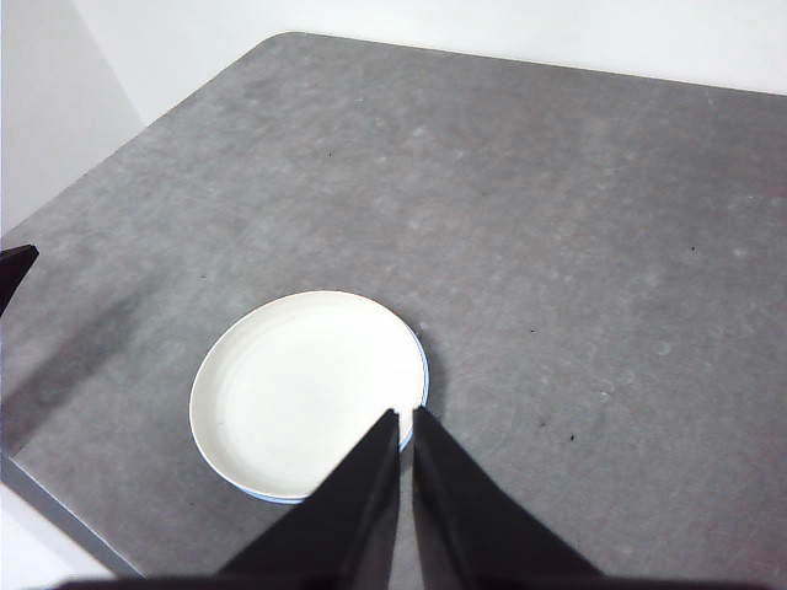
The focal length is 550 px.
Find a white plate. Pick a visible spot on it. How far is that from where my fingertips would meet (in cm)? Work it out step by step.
Where the fingertips would meet: at (407, 426), depth ≈ 12.3 cm
White plate: at (296, 381), depth ≈ 51.0 cm
Ahead = object depth − fingertip depth = 51.0 − 12.3 = 38.7 cm
Right of the fingertips ≈ -9.9 cm
Down from the fingertips ≈ 5.2 cm
Straight-line distance = √(ahead² + right² + down²) = √(38.7² + (-9.9)² + 5.2²) = 40.3 cm
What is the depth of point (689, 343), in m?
0.476
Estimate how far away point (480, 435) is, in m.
0.453
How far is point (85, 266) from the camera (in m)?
0.678
